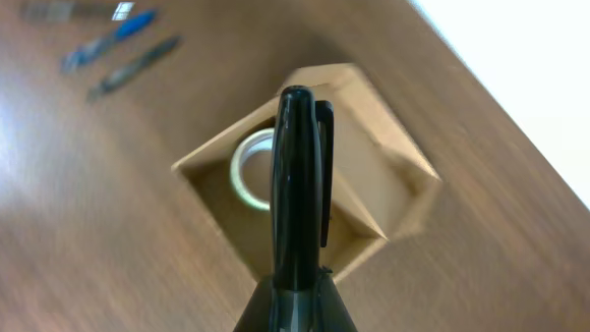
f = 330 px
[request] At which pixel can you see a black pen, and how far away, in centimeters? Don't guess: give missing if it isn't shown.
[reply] (296,190), 7.8 centimetres
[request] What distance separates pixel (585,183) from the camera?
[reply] The camera is 46.4 centimetres from pixel (585,183).
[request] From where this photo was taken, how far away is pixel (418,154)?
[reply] Pixel (418,154) sits about 43.9 centimetres away.
